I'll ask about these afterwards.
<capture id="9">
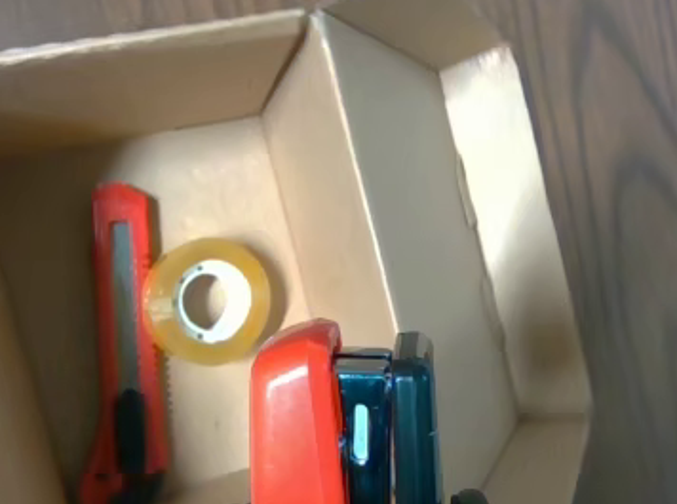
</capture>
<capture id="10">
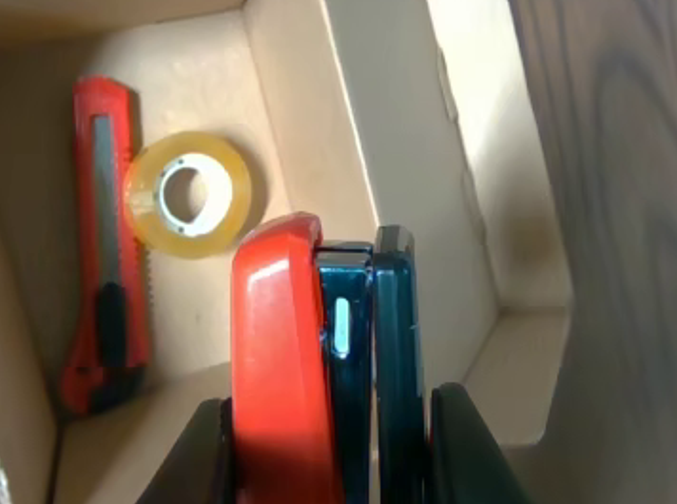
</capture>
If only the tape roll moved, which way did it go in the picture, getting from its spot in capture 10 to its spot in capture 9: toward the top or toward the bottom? Toward the bottom.
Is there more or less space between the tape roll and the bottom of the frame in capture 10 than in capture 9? More.
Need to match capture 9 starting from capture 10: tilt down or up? Up.
